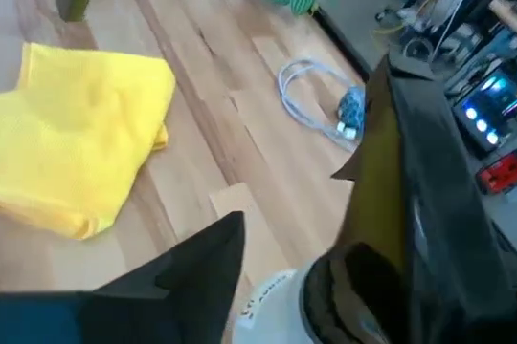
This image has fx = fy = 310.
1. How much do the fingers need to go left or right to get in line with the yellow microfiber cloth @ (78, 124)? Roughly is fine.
left by 0.21 metres
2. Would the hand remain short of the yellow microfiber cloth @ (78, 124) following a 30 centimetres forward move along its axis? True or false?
false
